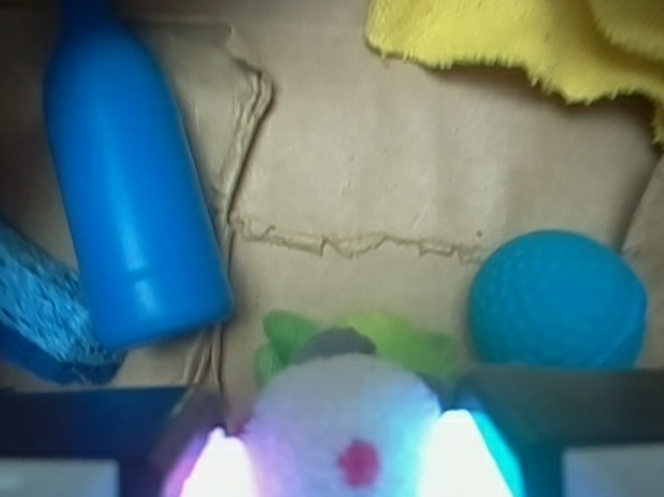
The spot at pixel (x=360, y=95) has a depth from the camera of 16.7 cm.
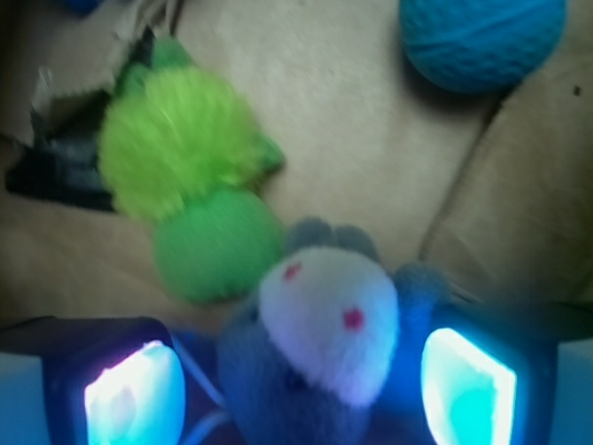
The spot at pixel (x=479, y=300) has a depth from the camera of 10.6 cm.
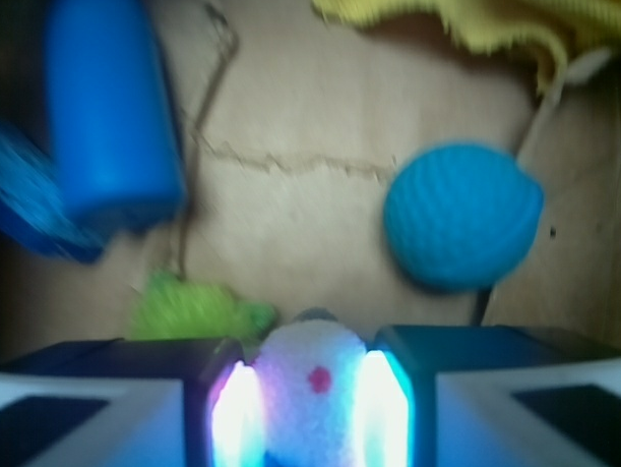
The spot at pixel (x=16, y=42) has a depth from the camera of 11.7 cm.
